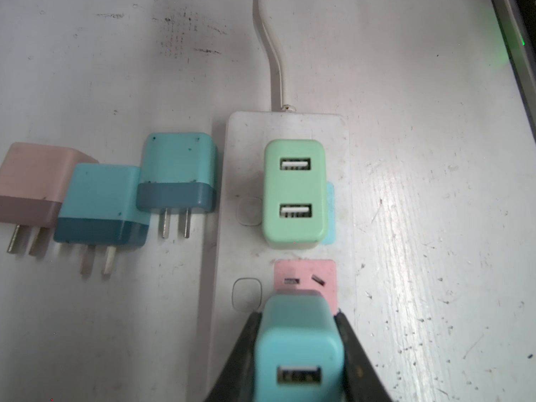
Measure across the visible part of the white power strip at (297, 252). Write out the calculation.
Real size ≈ 7.6 cm
Endpoints: (217, 246), (352, 257)
Apparent size = √((352 - 217)² + (257 - 246)²) = 135 px
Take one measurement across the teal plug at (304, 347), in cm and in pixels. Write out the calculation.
Real size ≈ 2.5 cm
Endpoints: (255, 347), (343, 347)
Apparent size = 343 - 255 = 88 px
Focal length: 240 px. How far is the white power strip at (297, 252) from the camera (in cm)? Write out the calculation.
Depth = focal length × real size / apparent size = 240 × 7.6 / 135 = 13.5 cm
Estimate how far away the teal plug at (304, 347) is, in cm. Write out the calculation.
Depth = focal length × real size / apparent size = 240 × 2.5 / 88 = 6.8 cm
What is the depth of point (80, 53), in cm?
18.8
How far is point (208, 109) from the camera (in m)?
0.183
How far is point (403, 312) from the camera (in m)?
0.158
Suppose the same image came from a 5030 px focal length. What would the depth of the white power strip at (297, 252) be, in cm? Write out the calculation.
Depth = focal length × real size / apparent size = 5030 × 7.6 / 135 = 283.2 cm
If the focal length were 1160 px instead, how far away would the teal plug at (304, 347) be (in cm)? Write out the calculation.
Depth = focal length × real size / apparent size = 1160 × 2.5 / 88 = 33.0 cm
